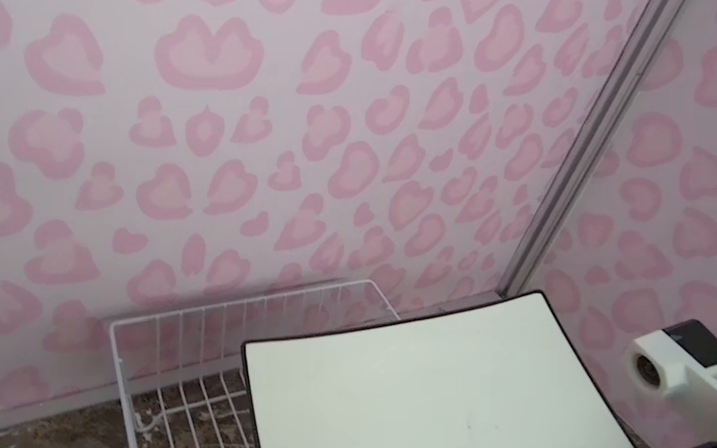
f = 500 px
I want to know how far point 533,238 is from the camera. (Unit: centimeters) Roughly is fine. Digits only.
91
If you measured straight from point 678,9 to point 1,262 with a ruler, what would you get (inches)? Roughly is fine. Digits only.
34
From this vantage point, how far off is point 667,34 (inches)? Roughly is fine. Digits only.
30
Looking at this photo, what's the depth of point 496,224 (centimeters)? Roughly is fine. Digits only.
85
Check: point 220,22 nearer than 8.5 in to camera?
no
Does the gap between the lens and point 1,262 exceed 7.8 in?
yes
